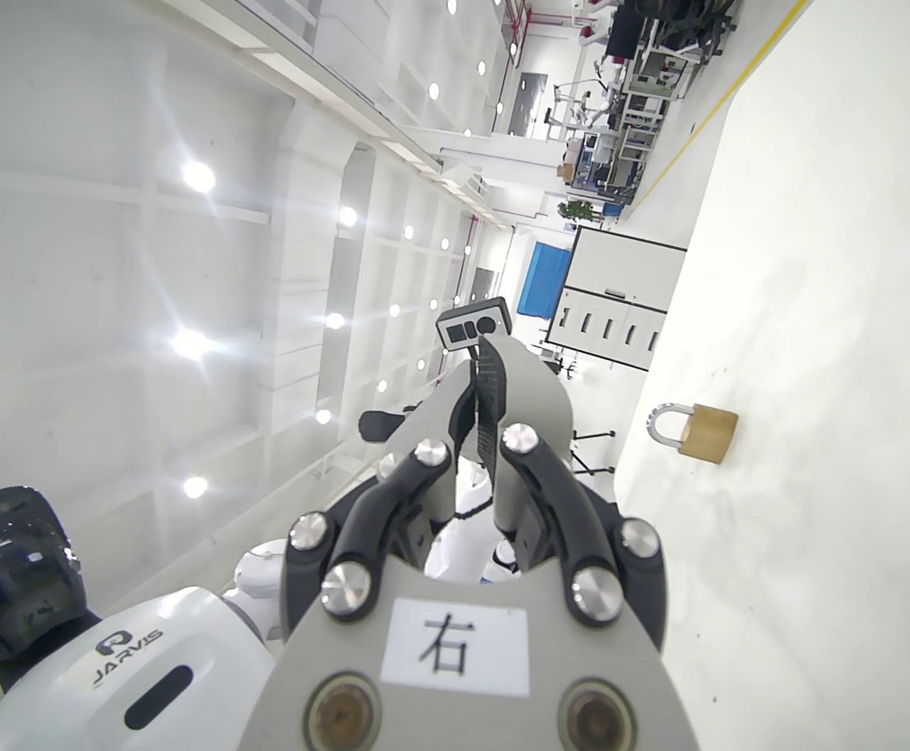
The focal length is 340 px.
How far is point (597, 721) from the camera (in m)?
0.048
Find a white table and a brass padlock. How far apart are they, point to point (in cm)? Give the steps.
White table: pixel (795, 299), depth ≈ 24.6 cm
Brass padlock: pixel (703, 433), depth ≈ 29.6 cm
Offset across the image ≈ 11.8 cm
Depth offset = 29.6 − 24.6 = 5.0 cm
Straight-line distance = √(offset across the image² + depth offset²) = √(11.8² + 5.0²) = 12.8 cm
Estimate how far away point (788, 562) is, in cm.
18.6
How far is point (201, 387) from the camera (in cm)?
371.2
